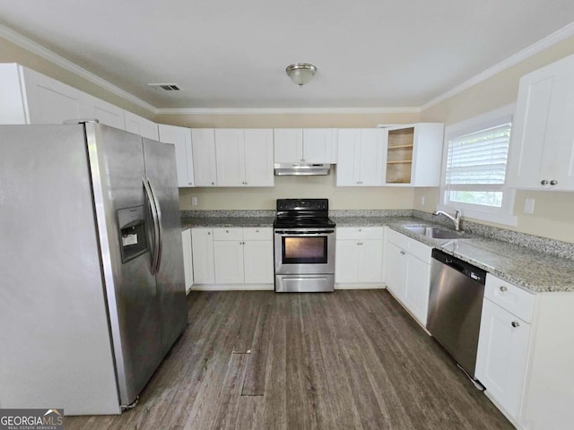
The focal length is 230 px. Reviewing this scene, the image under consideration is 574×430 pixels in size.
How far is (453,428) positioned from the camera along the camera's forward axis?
1.46 metres

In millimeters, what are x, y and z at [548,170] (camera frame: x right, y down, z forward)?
(1652, -280, 1479)

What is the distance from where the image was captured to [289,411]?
1.57m

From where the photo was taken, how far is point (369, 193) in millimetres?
3738

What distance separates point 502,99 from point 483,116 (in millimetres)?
202

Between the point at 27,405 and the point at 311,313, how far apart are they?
2.31 metres

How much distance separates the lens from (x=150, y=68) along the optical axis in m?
2.23

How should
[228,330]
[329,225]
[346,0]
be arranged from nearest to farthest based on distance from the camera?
[346,0] < [228,330] < [329,225]

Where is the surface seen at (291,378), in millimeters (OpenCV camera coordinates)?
(39, 1285, 1839)

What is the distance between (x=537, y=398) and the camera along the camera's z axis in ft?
4.45

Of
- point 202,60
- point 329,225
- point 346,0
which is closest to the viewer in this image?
point 346,0

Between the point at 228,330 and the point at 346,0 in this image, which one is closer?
the point at 346,0

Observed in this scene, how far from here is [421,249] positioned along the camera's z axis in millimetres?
2365

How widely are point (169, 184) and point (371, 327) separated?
2.45 m

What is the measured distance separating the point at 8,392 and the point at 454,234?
3878 mm

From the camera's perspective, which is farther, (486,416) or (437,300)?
(437,300)

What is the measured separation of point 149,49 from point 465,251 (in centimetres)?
305

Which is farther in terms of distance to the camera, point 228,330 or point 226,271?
point 226,271

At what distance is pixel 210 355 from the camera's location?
2094mm

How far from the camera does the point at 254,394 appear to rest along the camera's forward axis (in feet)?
5.59

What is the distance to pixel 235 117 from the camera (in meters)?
3.54

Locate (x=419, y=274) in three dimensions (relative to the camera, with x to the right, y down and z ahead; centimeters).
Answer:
(136, 61, 241)

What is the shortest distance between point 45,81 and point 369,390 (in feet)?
9.87
